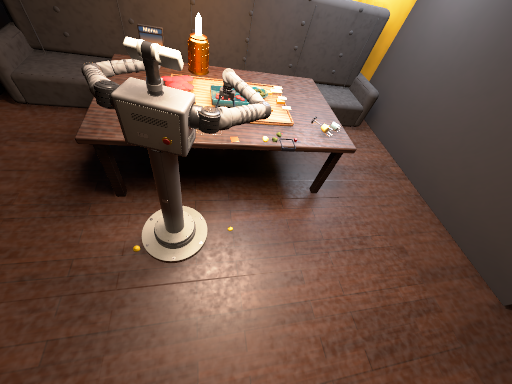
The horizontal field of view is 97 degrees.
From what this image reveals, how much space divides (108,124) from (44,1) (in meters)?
1.948

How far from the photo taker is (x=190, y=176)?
7.949 feet

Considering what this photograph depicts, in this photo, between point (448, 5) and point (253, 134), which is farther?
point (448, 5)

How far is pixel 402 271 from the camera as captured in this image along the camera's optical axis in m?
2.213

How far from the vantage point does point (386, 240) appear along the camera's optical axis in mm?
2411

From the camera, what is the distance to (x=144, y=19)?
2.550 metres

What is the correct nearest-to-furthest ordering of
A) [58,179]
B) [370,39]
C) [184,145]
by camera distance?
1. [184,145]
2. [58,179]
3. [370,39]

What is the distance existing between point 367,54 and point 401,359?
3.683m

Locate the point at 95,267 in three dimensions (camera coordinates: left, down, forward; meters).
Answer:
(1.213, 0.571, 1.706)

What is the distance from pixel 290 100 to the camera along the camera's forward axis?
2.358m

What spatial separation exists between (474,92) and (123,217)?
373.2cm

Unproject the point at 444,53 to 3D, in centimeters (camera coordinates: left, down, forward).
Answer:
(-223.1, -163.9, 267.1)

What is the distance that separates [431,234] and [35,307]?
3653 mm

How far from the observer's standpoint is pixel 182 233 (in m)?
1.860

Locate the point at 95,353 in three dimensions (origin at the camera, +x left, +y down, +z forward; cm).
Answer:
(100.2, 100.9, 141.0)

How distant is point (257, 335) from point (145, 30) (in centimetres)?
280.2

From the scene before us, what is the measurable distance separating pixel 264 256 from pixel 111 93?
63.66 inches

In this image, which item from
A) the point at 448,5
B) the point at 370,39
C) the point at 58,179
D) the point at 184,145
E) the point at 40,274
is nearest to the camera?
the point at 184,145

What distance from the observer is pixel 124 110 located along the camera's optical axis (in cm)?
99.2

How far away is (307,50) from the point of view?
3111 millimetres

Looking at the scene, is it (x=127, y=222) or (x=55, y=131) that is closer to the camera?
(x=127, y=222)

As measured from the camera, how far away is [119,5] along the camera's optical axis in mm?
2422
